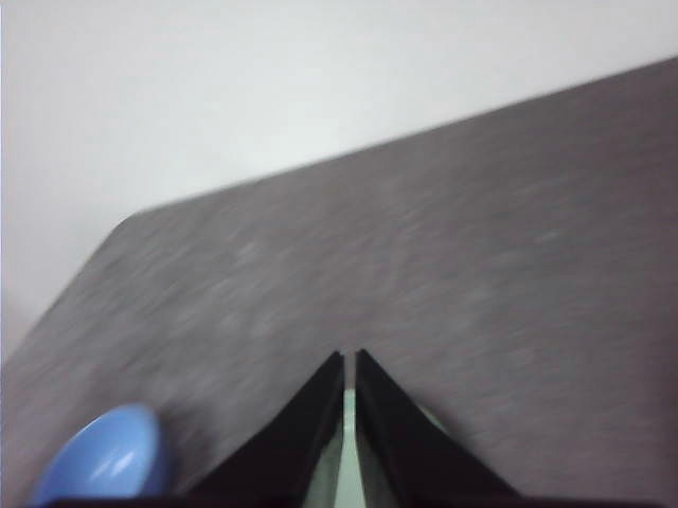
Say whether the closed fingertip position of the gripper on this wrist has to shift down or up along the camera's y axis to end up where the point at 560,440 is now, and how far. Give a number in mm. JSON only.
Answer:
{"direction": "down", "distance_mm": 98}

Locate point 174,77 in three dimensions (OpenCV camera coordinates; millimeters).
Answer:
(-270, -273, 748)

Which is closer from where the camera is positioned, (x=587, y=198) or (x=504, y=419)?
(x=504, y=419)

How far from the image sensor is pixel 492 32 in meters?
0.597

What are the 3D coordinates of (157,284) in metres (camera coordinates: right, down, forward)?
(-0.292, 0.049, 0.736)

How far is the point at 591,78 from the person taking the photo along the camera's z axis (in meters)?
0.610

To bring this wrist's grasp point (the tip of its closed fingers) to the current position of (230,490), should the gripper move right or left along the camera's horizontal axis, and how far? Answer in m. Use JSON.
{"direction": "left", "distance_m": 0.017}

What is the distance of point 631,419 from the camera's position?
31.4cm

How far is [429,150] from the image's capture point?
26.26 inches

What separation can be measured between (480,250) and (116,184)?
0.767 metres

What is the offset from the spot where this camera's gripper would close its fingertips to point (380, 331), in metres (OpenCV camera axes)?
(0.031, 0.048, 0.341)

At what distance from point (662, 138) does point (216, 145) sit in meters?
0.645

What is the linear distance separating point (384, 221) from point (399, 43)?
0.241 m

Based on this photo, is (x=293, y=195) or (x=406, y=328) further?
(x=293, y=195)

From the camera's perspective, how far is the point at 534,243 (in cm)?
45.9

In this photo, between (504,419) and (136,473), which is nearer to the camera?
(504,419)

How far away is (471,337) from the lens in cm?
41.4

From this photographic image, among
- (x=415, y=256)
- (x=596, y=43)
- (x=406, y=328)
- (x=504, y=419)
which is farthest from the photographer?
(x=596, y=43)

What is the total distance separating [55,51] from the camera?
762 millimetres

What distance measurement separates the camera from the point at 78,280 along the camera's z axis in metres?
0.881

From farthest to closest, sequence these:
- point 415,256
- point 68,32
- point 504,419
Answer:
point 68,32
point 415,256
point 504,419

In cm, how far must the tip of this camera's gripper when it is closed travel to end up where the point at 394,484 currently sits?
5.1

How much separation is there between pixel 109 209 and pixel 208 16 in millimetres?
515

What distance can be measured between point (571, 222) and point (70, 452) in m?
0.529

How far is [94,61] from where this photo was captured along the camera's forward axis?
29.95 inches

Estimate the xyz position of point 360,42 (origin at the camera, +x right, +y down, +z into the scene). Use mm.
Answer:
(18, -282, 642)

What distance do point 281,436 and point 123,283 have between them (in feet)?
2.606
